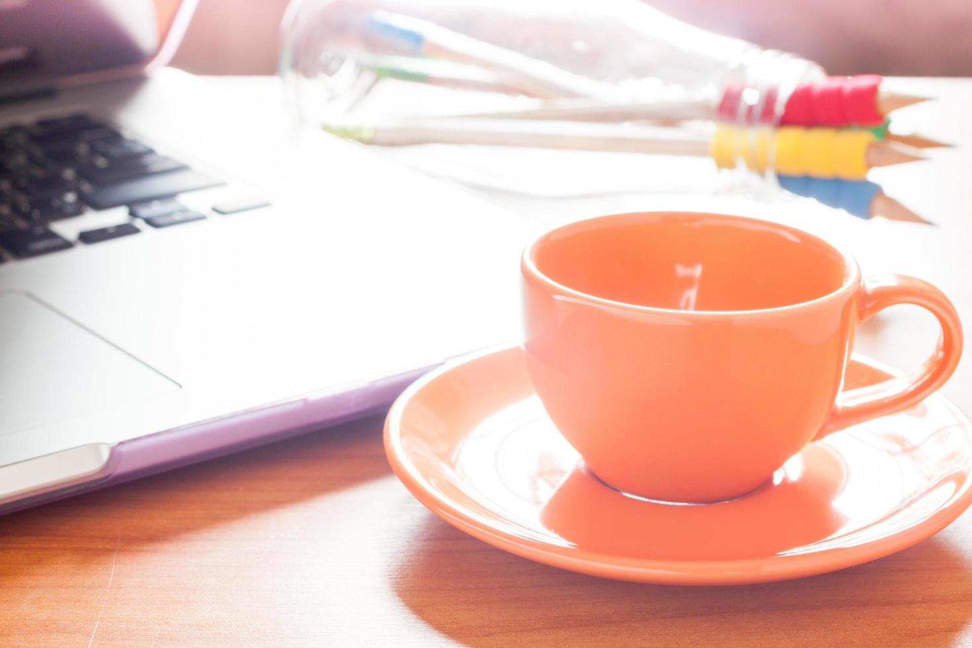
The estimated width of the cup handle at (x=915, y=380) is 2 cm.
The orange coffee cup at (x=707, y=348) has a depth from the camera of 31 cm.
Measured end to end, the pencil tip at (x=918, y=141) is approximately 2 cm.
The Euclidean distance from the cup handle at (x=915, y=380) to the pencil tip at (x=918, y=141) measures 15 cm.
